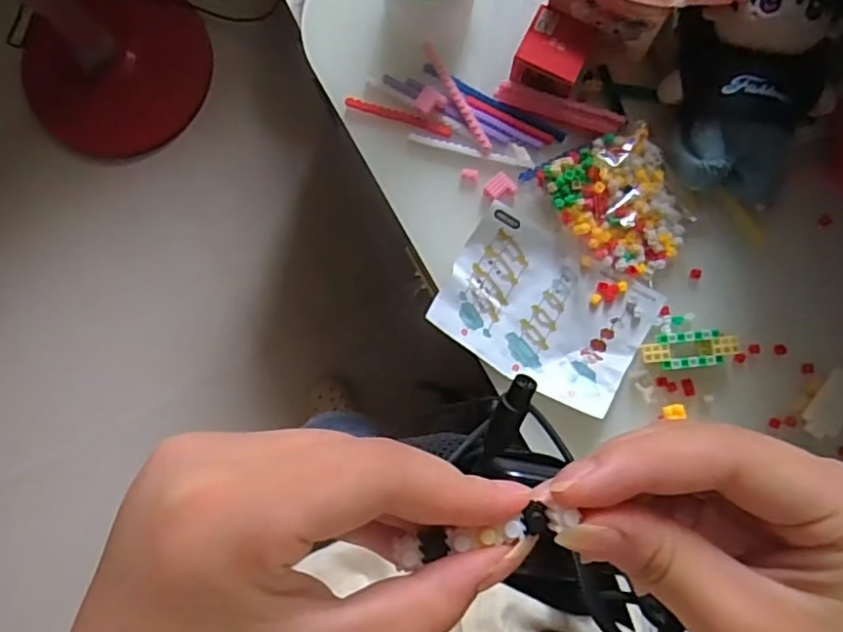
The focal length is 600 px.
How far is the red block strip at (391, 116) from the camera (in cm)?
51.7
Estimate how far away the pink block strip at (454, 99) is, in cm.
50.9
